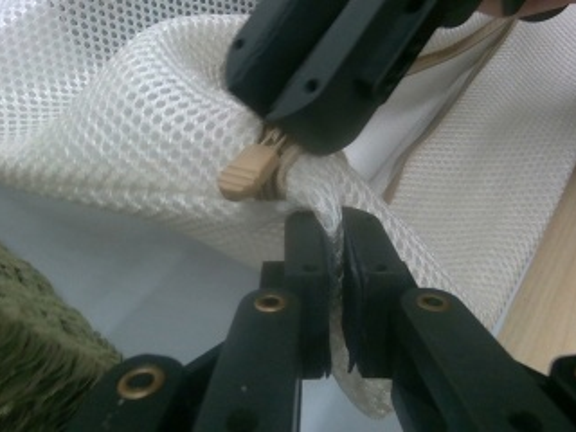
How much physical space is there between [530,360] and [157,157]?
181 mm

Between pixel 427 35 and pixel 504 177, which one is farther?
pixel 504 177

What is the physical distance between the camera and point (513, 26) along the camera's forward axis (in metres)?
0.269

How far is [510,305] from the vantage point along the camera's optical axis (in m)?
0.189

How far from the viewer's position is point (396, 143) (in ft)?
0.687

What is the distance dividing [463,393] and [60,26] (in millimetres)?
232

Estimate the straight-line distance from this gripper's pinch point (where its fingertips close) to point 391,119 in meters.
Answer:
0.129

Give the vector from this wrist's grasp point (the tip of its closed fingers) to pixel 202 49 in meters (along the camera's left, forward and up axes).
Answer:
(0.037, 0.008, 0.059)

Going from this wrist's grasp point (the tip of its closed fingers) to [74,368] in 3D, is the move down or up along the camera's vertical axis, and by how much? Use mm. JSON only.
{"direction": "down", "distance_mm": 28}

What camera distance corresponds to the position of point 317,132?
0.328ft

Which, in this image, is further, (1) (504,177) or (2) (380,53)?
(1) (504,177)

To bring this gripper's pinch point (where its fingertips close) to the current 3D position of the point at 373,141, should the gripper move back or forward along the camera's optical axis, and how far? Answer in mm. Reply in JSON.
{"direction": "forward", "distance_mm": 93}

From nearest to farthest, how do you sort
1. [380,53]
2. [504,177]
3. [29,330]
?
[29,330], [380,53], [504,177]

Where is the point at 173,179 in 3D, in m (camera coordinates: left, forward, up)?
(0.029, 0.101, 0.010)

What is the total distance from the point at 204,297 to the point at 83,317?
4.5 cm

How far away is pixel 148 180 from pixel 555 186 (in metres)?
0.202

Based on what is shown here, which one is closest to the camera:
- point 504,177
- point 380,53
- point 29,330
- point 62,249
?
point 29,330

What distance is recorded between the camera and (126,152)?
4.13 inches

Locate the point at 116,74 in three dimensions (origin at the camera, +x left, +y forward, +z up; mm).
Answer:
(50, 113, 41)

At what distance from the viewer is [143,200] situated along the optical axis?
10.4 centimetres

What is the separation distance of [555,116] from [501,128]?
0.037 meters

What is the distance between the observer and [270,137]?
0.094m

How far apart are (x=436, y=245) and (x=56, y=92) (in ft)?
0.632

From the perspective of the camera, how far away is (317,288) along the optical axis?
0.074 metres

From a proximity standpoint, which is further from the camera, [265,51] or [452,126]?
[452,126]

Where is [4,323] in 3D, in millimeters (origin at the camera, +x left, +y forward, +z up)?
(49, 67, -18)

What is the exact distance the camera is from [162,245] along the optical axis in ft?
0.554
